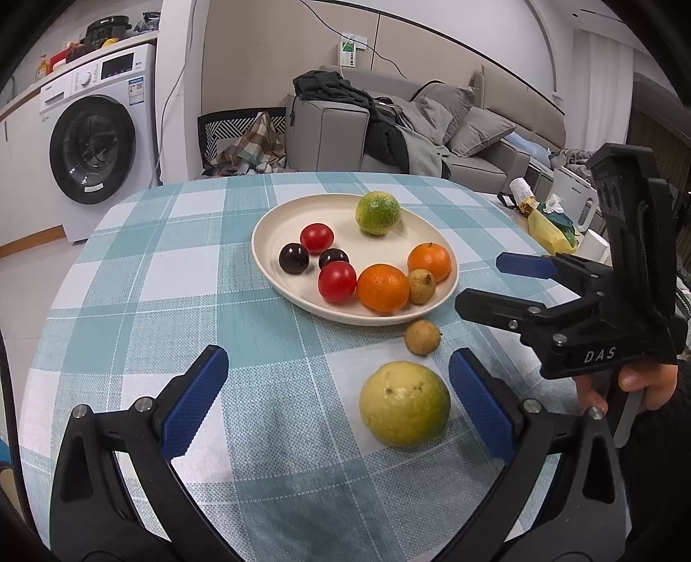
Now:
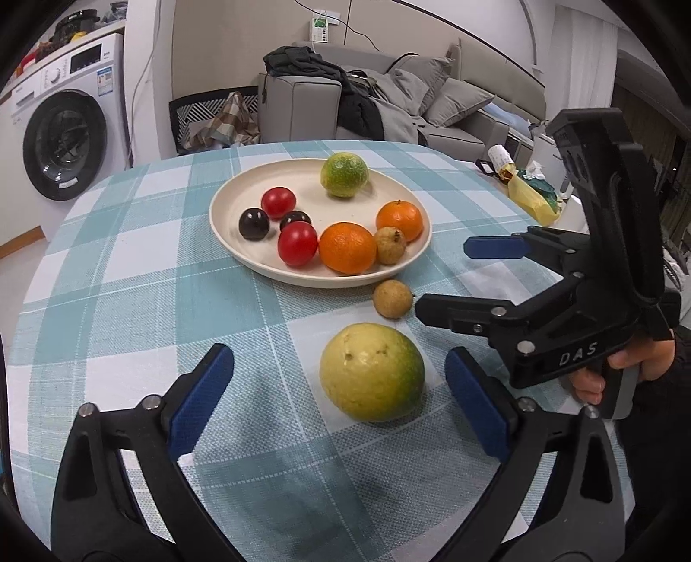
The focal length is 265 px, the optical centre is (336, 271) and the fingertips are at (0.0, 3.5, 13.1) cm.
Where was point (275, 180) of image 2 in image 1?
[312, 213]
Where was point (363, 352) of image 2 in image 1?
[402, 388]
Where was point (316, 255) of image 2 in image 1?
[354, 294]
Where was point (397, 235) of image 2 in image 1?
[428, 278]
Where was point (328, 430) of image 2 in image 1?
[361, 453]
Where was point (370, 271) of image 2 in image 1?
[403, 310]
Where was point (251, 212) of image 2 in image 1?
[292, 247]
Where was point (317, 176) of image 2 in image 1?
[351, 212]
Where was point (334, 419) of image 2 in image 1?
[366, 443]
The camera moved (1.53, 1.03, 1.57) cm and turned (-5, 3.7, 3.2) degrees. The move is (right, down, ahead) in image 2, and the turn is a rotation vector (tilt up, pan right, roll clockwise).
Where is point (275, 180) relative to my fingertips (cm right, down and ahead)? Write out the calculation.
Same point in image 1: (312, 213)
Lens distortion: too large to triangulate
Depth by eye ≈ 27.5 cm
Right of the camera ≈ -6.8 cm
Down from the camera ≈ -10.1 cm
From the fingertips = (right, down, depth) - fingertips = (-6.8, -10.1, 27.5) - (0.0, 3.5, 13.1) = (-6.8, -13.6, 14.4) cm
Between the fingers? no
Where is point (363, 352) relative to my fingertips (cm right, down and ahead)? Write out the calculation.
Same point in image 1: (402, 388)
Lens distortion: too large to triangulate
Depth by eye ≈ 10.5 cm
Right of the camera = (x - centre x) × depth / focal length = (363 - 336) × 10.5 / 265 = 1.1 cm
Down from the camera = (y - centre y) × depth / focal length = (352 - 271) × 10.5 / 265 = 3.2 cm
From the fingertips = (right, down, depth) - fingertips = (1.1, 3.2, 10.5) - (0.0, 3.5, 13.1) = (1.1, -0.3, -2.6) cm
Between the fingers? yes
